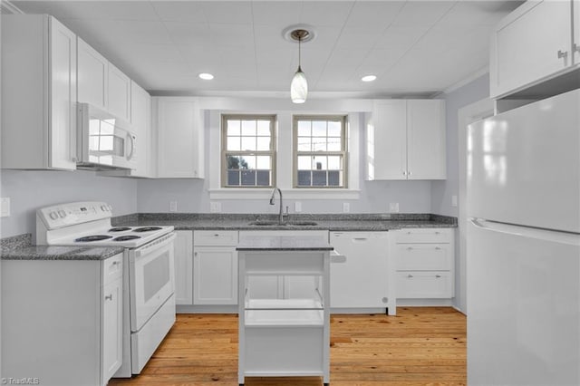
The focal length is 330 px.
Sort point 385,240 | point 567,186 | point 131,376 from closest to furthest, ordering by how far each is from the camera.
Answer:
point 567,186
point 131,376
point 385,240

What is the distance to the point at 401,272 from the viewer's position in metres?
3.56

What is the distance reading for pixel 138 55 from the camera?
9.20 ft

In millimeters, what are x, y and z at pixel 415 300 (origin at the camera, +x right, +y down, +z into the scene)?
(1384, 1185, 3652)

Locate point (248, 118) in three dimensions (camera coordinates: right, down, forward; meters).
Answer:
(-0.51, -0.93, 4.12)

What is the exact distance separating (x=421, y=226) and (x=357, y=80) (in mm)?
1685

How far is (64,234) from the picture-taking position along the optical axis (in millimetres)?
2434

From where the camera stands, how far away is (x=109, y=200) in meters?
3.33

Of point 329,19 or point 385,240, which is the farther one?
point 385,240

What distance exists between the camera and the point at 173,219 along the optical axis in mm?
3982

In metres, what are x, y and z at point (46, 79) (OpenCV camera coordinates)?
(-1.41, -0.66, 1.92)

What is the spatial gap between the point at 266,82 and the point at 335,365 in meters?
2.69

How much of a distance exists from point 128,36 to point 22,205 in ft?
4.57

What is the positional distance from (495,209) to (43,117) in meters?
2.58

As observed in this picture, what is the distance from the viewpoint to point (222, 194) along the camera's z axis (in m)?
4.03

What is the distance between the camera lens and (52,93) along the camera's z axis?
193 cm

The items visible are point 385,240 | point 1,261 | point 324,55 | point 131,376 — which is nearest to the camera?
point 1,261

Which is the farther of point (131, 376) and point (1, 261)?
point (131, 376)

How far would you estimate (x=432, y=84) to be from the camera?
3574mm

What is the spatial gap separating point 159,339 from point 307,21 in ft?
8.73

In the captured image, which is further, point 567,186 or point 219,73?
point 219,73

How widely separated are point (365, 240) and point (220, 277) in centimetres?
155

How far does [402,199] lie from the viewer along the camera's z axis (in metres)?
4.12
